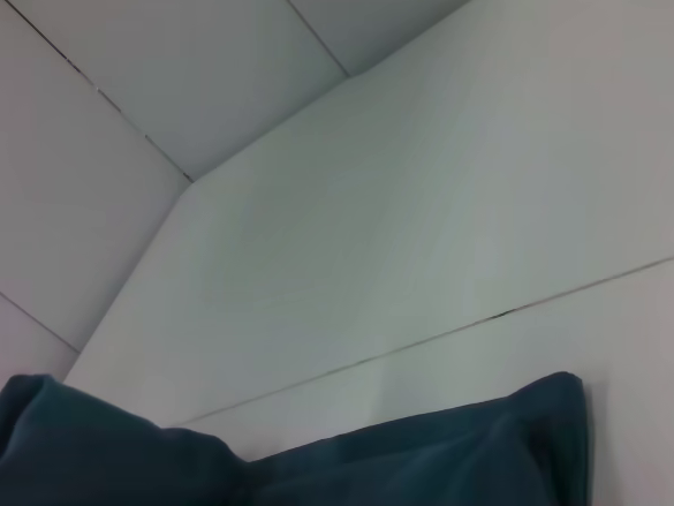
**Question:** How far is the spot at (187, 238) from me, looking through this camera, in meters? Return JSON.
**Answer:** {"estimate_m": 1.024}

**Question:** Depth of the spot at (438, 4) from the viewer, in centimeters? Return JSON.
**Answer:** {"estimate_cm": 89.9}

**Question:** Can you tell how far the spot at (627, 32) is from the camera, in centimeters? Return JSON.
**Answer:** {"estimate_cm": 55.8}

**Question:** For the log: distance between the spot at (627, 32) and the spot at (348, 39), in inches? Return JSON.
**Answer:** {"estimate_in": 18.9}

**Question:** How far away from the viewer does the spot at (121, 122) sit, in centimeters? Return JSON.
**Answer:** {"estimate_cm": 116.2}

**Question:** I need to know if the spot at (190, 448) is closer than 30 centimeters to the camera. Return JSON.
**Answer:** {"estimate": false}

